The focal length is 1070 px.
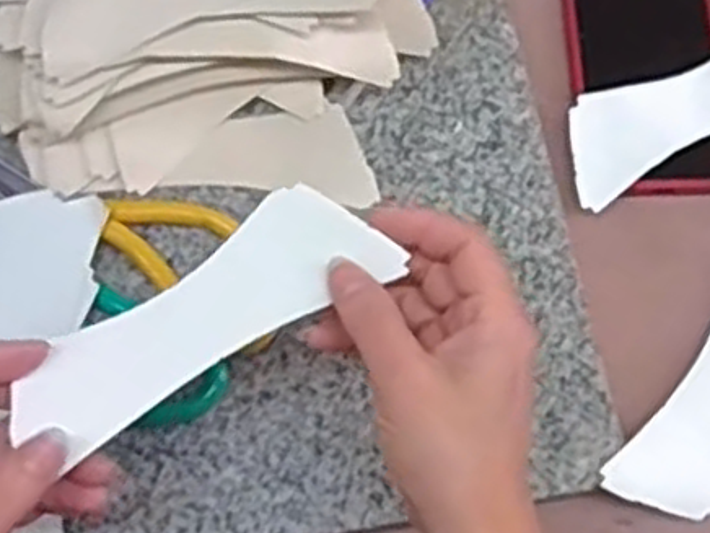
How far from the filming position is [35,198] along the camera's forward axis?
0.497 metres

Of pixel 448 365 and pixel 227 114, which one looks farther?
pixel 227 114

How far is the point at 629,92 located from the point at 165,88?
23.6 cm

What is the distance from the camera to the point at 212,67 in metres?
0.508

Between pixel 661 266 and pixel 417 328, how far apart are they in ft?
0.551

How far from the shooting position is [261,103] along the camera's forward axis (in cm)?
53.4

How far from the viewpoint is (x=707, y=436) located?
0.497 m

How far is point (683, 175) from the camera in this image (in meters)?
0.540

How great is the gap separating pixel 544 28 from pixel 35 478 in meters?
0.354

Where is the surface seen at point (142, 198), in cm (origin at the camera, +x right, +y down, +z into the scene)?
(-10.3, -3.3, 51.5)

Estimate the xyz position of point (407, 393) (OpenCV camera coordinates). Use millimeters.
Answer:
(19, 45, 379)

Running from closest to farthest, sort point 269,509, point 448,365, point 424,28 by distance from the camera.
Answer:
point 448,365 < point 269,509 < point 424,28

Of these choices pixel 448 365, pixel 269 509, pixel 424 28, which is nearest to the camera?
pixel 448 365

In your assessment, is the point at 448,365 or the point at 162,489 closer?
the point at 448,365

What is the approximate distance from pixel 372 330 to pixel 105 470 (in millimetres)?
112

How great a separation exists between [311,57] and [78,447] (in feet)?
0.717

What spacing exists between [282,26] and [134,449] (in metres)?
0.205

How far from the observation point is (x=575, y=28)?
0.569 meters

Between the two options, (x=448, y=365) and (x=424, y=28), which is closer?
(x=448, y=365)

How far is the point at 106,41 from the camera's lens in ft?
1.591

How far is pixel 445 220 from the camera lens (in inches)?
15.87

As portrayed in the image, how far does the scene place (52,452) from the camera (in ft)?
1.214

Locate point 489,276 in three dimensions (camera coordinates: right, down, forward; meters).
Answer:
(0.050, 0.004, 0.393)
